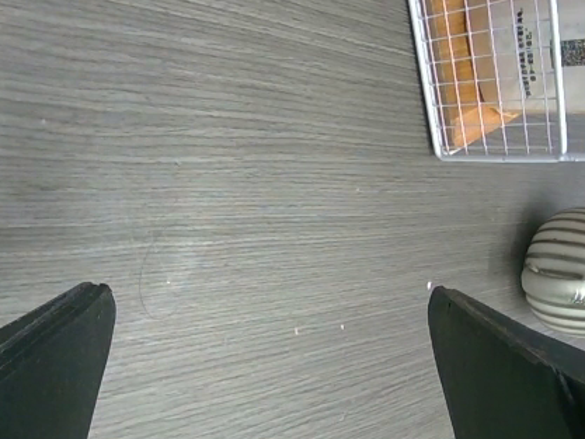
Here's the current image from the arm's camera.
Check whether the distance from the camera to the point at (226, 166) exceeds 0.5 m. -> no
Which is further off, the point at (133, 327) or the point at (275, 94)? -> point at (275, 94)
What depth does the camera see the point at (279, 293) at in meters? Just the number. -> 0.281
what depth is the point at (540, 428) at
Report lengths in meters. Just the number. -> 0.093
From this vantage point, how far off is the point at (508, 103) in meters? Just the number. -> 0.330
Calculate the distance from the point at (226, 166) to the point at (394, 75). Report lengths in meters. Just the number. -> 0.127
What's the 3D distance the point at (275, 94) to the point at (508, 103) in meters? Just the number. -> 0.150
